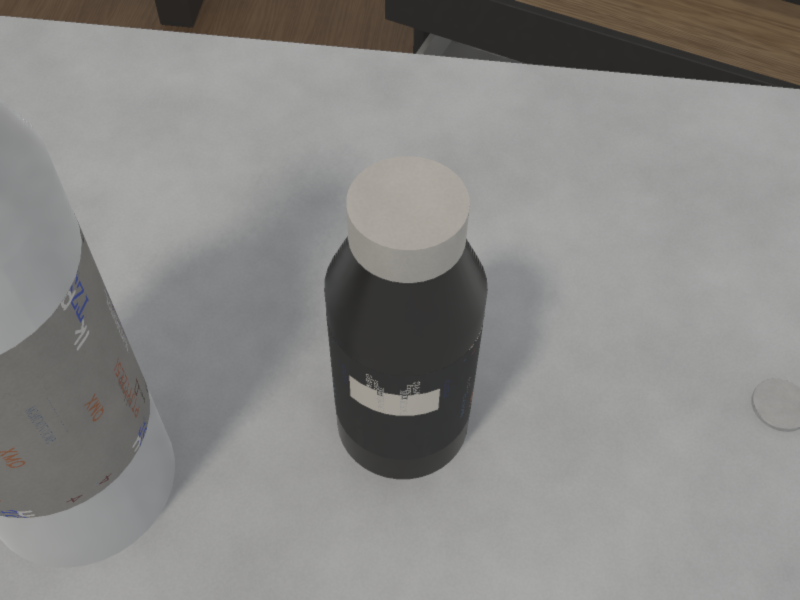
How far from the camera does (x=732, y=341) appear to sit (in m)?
0.340

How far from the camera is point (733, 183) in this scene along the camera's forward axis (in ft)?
1.258

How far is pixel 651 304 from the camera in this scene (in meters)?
0.349

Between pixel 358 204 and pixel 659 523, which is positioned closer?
pixel 358 204

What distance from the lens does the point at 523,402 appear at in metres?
0.324

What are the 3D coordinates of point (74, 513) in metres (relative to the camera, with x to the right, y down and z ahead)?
(-0.091, 0.059, 0.262)

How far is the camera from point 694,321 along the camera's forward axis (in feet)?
1.130

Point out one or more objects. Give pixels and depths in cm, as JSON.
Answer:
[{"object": "bottle", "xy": [405, 318], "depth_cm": 23.8}]

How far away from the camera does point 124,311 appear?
34.5 cm

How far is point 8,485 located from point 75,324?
0.179 ft

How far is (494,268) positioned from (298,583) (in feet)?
0.453

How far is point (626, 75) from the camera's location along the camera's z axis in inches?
16.53

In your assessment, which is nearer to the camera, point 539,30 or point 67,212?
point 67,212

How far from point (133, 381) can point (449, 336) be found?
88 mm

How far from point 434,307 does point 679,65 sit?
82.4cm

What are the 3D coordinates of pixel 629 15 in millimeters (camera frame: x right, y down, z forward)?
(270, -335, 1109)

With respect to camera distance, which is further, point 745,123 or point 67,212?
point 745,123

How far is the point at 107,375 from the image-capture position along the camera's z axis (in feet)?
0.781
